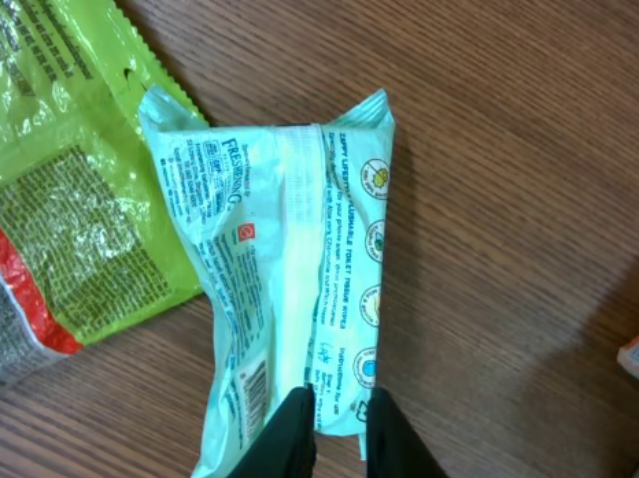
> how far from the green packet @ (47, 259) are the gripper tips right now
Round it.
roughly 5 in
